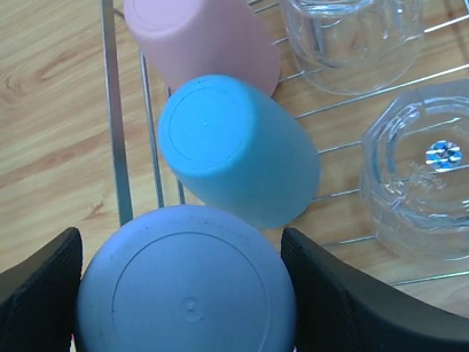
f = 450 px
### Edge to edge, how wide is the blue cup @ (234, 147) (centimeters)? Answer in JSON.
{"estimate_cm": 6.2}

### What's the depth to the pink cup @ (193, 25) (centimeters)? Answer in JSON.
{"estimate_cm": 22.8}

